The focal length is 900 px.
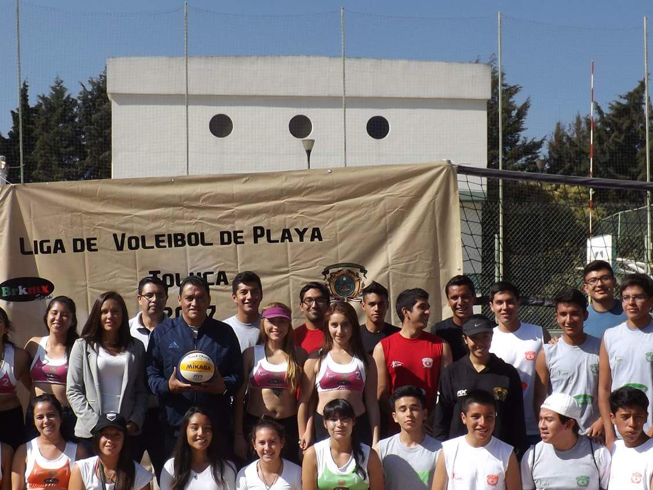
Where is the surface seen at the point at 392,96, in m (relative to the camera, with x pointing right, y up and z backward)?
(1.31, 2.95, -18.37)

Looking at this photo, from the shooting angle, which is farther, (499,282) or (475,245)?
(475,245)

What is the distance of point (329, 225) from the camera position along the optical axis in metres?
6.42

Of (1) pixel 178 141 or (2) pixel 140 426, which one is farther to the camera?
(1) pixel 178 141

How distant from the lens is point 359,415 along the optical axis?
4.70m

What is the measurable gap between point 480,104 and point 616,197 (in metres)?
3.63

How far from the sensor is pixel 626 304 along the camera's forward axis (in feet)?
14.9

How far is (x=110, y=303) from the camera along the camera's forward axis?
15.7ft

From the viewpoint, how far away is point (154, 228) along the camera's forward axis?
6449mm

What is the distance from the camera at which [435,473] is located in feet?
14.2

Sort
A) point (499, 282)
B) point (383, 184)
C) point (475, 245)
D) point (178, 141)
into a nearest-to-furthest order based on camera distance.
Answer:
point (499, 282)
point (383, 184)
point (475, 245)
point (178, 141)

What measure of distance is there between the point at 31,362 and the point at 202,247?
5.71 feet

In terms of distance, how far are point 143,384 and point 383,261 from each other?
86.0 inches

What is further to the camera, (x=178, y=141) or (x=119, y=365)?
(x=178, y=141)

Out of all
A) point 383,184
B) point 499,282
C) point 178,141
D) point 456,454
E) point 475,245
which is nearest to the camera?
point 456,454

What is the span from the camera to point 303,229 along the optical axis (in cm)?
642

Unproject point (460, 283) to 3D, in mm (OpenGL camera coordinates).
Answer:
(745, -220, -5043)

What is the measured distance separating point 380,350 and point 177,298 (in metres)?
2.04

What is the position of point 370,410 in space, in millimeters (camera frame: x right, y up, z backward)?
(233, -878, -4728)

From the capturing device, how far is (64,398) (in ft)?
16.3

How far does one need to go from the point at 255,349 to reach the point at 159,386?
566mm

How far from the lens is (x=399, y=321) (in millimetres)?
6021

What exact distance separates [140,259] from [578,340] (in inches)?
126
